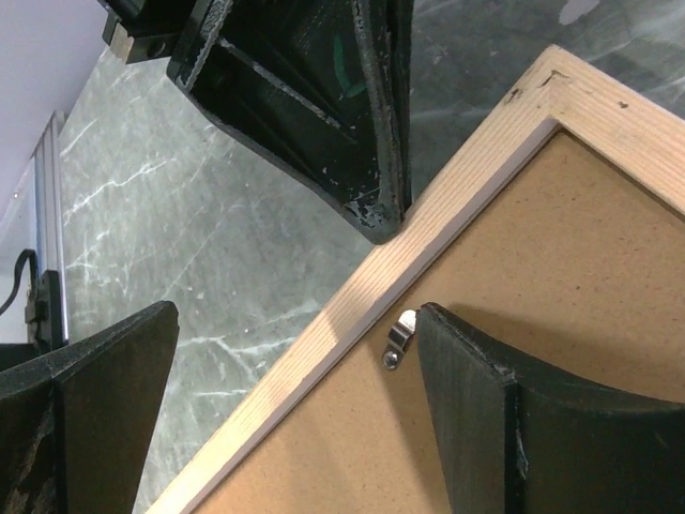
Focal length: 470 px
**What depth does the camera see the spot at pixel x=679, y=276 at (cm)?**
11.4

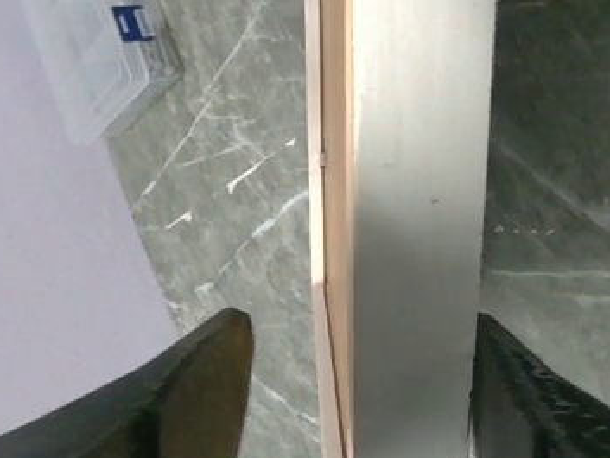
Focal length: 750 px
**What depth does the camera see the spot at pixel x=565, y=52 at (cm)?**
32.2

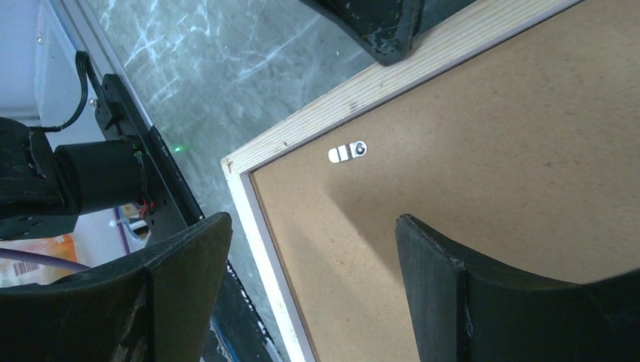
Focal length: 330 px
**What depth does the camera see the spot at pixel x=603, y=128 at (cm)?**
10.7

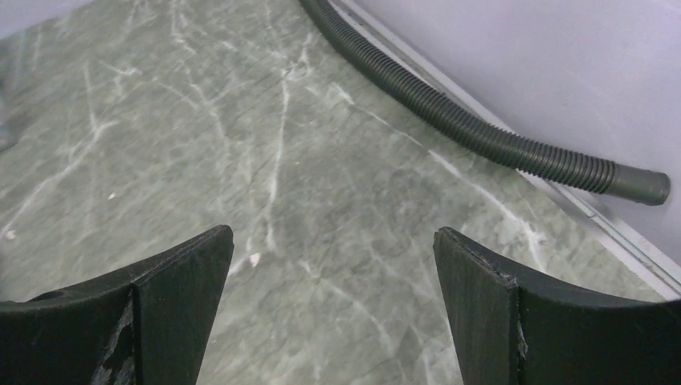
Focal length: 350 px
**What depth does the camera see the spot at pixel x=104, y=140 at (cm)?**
30.2

